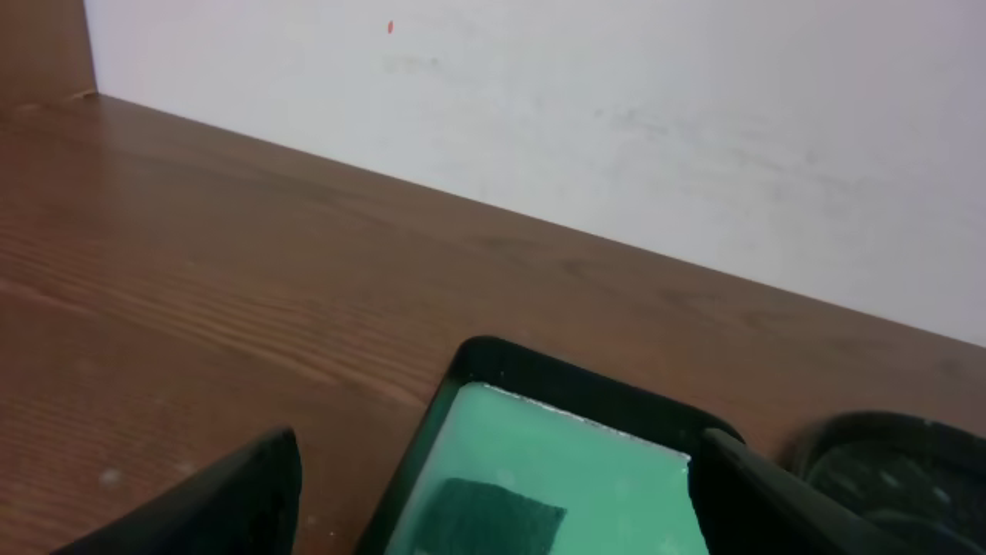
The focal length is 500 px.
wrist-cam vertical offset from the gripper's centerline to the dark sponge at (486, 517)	down by 13 cm
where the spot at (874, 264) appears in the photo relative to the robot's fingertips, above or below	above
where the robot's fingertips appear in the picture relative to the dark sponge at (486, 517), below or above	above
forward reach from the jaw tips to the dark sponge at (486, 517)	9 cm
